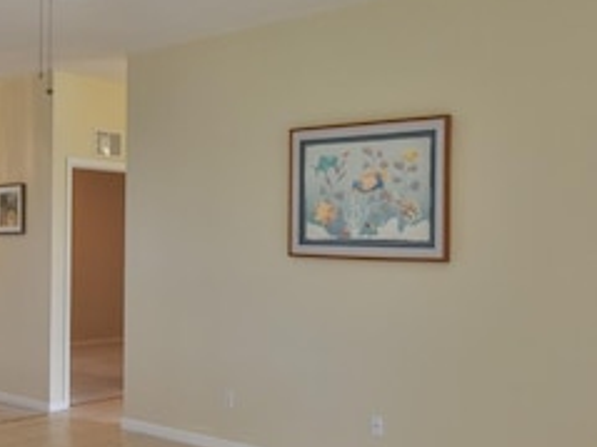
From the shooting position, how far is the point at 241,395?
5.33 meters

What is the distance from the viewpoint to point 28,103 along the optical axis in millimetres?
6652

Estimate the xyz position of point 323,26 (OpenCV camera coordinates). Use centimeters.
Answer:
(12, -113, 502)

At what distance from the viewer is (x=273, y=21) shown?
5.19 m

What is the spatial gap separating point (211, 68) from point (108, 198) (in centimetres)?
581

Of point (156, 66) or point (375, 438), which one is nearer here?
point (375, 438)

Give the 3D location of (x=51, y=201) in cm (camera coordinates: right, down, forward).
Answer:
(-191, -17, 639)

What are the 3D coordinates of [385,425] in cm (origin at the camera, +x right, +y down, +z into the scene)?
(45, 109, 469)

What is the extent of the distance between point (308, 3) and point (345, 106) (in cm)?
60

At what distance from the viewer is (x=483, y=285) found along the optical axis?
439cm

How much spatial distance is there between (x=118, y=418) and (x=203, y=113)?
240cm

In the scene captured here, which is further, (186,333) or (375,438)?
(186,333)

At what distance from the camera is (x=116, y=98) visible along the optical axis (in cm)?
696

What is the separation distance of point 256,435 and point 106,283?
6.07 metres

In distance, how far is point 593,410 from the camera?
4.08m

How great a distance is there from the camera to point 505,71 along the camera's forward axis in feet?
14.3

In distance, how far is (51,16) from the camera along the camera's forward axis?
490 cm

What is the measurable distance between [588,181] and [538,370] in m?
0.91

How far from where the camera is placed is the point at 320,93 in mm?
5019

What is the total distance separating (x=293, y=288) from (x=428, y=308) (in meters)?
0.88
